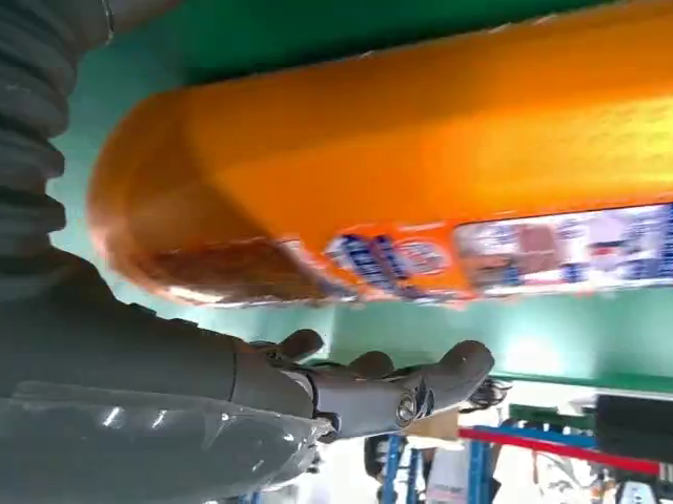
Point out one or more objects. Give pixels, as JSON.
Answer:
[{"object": "orange bottle", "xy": [476, 158]}]

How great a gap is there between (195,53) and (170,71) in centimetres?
1.5

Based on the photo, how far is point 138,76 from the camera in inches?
6.42

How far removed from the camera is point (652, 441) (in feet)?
2.19

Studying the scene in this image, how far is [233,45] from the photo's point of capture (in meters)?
0.14

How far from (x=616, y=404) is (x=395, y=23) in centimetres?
81.3

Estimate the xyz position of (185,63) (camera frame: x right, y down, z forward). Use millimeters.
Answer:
(-48, -61, 152)

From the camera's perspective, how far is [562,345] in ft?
1.42

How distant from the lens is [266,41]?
13.5 centimetres

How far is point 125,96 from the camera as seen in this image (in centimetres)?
17.5

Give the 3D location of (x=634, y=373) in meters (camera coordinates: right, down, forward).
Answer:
(0.339, 0.138, 0.485)

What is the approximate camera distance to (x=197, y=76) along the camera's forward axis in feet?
0.51

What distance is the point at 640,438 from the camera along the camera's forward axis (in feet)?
2.22
